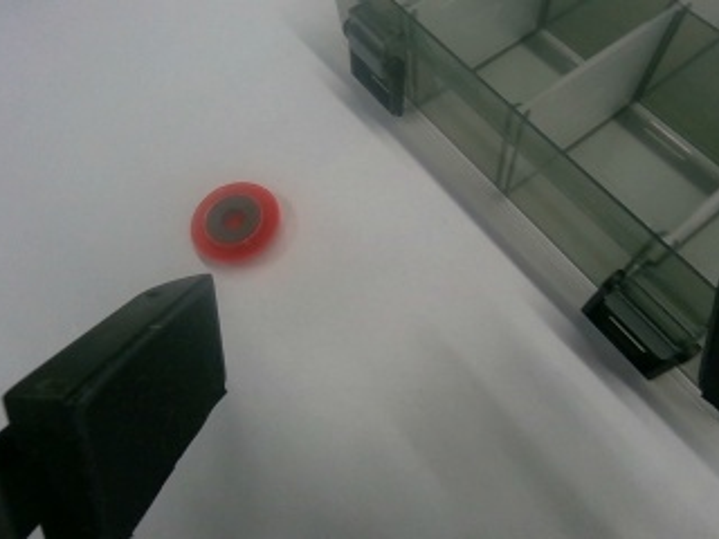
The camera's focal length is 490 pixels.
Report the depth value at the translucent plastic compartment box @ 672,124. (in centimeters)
About 16.7 centimeters
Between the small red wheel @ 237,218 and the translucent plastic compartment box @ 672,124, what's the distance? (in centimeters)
About 15.1 centimeters
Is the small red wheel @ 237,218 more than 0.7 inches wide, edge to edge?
Yes
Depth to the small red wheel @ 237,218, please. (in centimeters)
About 15.8 centimeters
